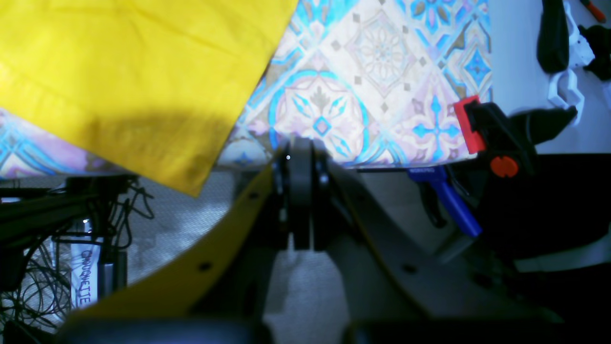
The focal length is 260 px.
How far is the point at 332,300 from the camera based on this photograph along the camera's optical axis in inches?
42.22

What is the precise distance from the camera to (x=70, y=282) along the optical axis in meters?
0.690

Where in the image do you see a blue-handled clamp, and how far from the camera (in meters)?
(448, 201), 0.334 meters

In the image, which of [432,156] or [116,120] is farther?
[432,156]

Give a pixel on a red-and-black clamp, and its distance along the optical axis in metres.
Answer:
(491, 138), 0.255 metres

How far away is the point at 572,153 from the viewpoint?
1.161ft

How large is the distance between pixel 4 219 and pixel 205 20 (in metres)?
0.441

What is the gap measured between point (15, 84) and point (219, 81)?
0.106m

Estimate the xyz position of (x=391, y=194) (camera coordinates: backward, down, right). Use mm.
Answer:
(-1173, 98, 382)

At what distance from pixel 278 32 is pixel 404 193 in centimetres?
112.3

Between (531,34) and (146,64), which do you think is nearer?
(146,64)

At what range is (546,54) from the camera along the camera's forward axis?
1.009ft

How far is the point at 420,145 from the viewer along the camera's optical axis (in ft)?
0.800

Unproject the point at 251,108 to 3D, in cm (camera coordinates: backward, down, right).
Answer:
(-18.6, -4.6, -3.9)

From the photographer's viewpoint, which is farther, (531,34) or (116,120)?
(531,34)

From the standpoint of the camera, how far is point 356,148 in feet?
0.718

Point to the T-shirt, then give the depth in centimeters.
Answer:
[133,72], 15.9 centimeters

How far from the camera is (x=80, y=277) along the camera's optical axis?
699mm

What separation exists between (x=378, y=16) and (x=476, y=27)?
12.9 cm

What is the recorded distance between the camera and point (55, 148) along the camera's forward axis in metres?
0.144
